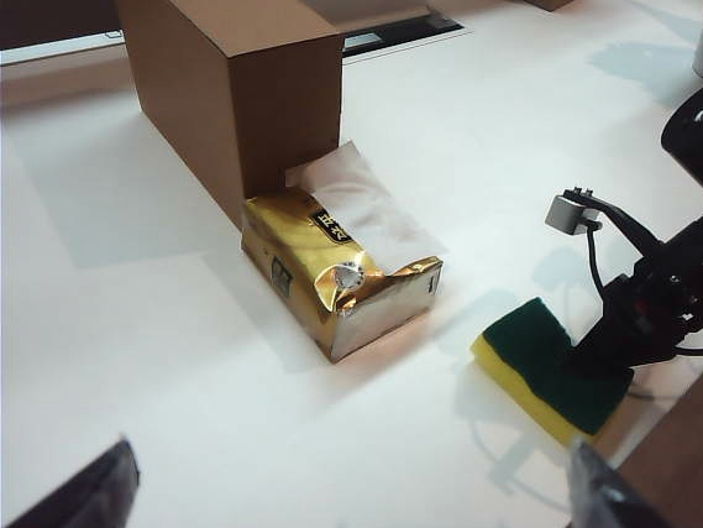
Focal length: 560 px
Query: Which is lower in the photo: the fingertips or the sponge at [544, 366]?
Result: the fingertips
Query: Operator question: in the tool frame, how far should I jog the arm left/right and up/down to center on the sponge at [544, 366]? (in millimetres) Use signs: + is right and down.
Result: 106, 196
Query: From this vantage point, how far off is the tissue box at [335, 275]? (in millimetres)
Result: 391
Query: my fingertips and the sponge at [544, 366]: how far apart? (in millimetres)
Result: 330
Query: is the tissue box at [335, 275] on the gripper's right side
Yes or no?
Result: no
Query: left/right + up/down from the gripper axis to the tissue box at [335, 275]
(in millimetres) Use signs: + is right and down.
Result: -43, 133
